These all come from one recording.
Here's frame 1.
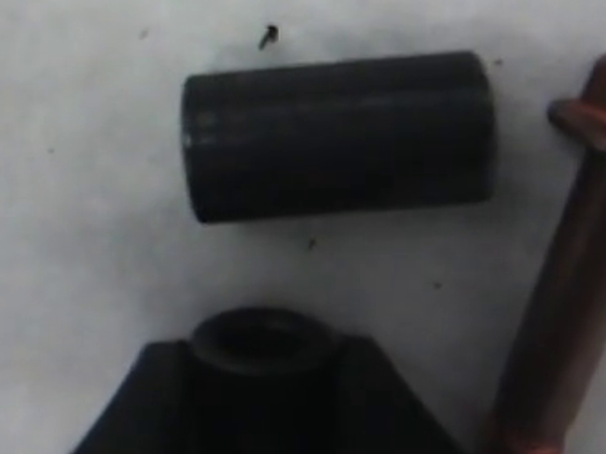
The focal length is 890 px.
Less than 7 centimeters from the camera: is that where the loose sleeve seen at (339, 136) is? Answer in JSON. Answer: {"answer": false}
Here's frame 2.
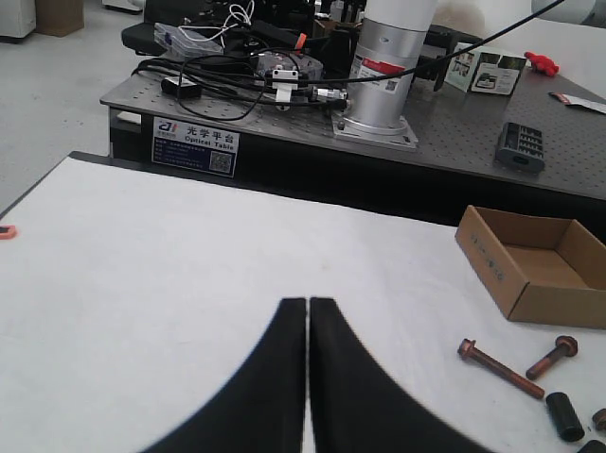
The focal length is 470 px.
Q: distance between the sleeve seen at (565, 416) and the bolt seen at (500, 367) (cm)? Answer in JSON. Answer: {"answer_cm": 5.8}
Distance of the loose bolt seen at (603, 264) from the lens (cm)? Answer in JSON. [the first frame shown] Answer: {"answer_cm": 10.7}
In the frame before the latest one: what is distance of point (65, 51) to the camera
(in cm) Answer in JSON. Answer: {"answer_cm": 10.8}
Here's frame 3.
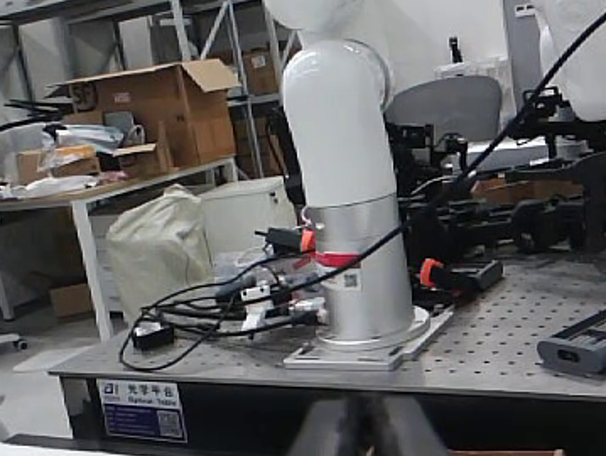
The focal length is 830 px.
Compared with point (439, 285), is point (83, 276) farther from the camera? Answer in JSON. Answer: {"answer": true}
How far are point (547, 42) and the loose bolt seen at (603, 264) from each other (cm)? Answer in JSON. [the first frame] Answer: {"answer_cm": 2.7}
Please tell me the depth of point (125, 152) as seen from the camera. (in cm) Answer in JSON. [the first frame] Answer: {"answer_cm": 11.3}
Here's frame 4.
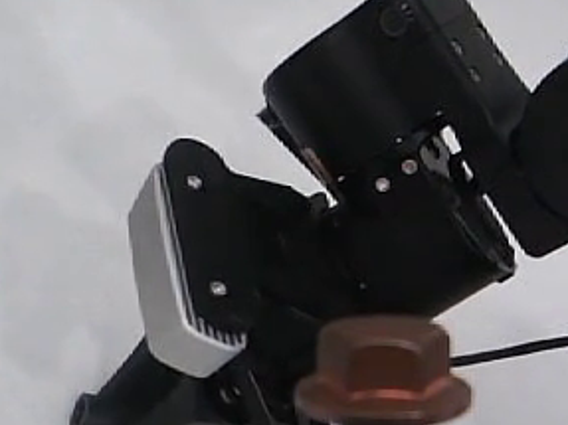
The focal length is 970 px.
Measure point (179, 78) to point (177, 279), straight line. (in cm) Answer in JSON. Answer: {"answer_cm": 34.4}
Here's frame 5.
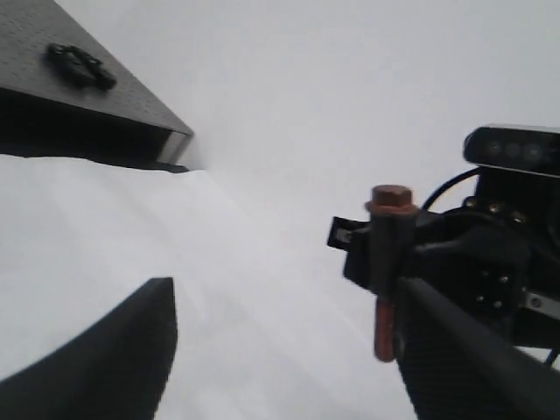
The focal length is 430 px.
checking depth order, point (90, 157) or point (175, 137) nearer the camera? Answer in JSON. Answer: {"answer": "point (90, 157)"}
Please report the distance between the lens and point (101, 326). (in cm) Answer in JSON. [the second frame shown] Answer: {"answer_cm": 36.8}
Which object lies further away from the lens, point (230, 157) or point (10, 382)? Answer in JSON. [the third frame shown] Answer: {"answer": "point (230, 157)"}
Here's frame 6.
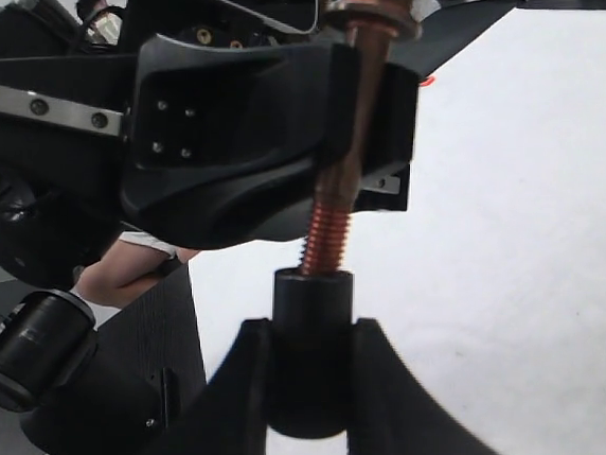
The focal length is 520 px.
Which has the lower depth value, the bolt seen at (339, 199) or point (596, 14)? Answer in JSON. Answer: {"answer": "bolt seen at (339, 199)"}
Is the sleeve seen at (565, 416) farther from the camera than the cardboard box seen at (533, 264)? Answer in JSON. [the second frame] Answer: {"answer": false}
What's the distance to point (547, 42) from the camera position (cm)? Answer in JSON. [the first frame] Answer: {"answer_cm": 10.9}
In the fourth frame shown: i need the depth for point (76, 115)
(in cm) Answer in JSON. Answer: {"answer_cm": 53.3}
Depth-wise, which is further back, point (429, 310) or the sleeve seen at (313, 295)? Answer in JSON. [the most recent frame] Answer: {"answer": "point (429, 310)"}
